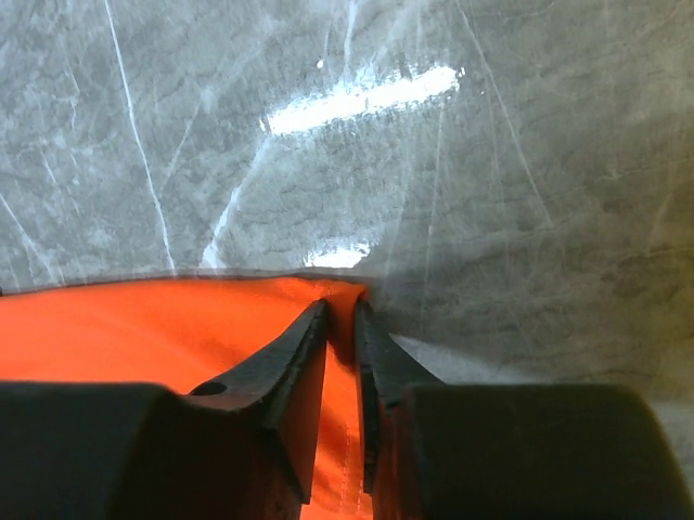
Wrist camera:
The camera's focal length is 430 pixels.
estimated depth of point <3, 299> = 29 cm
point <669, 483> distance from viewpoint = 3 cm
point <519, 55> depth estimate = 10 cm
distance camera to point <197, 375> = 21 cm
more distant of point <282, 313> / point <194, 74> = point <282, 313>
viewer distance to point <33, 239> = 25 cm
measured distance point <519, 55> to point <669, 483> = 9 cm
